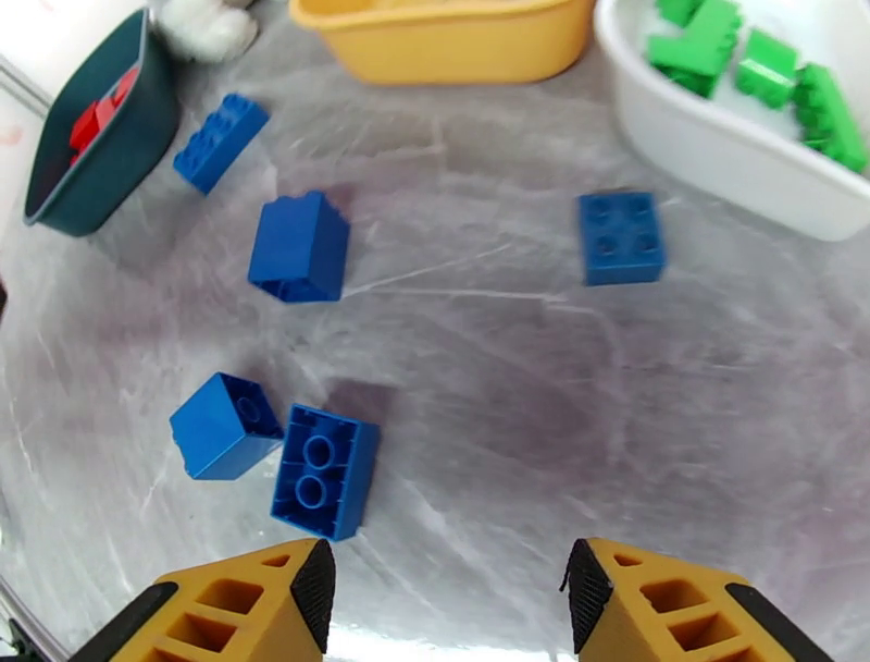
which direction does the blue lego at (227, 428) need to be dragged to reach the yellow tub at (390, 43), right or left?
Right.
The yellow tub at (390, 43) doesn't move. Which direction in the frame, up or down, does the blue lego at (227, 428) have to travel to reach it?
Up.
